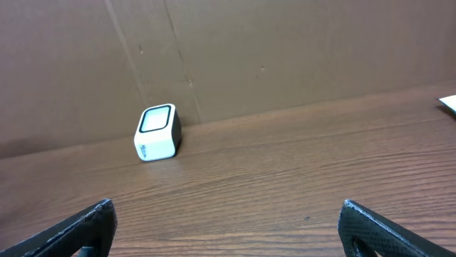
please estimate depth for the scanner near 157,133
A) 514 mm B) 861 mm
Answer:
A
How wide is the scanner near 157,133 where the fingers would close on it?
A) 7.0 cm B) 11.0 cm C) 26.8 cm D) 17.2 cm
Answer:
B
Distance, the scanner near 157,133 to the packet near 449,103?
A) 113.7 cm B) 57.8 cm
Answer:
B
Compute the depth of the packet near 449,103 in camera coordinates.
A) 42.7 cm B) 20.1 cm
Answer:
A
